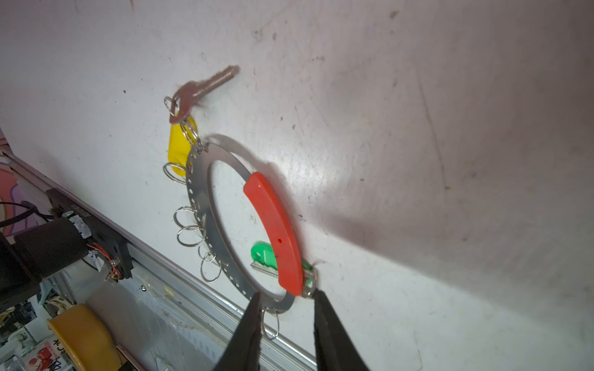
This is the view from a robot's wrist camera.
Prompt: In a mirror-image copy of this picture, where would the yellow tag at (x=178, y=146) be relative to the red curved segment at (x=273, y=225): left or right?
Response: right

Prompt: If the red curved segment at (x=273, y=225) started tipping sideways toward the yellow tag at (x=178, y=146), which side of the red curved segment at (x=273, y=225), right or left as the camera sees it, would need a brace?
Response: left

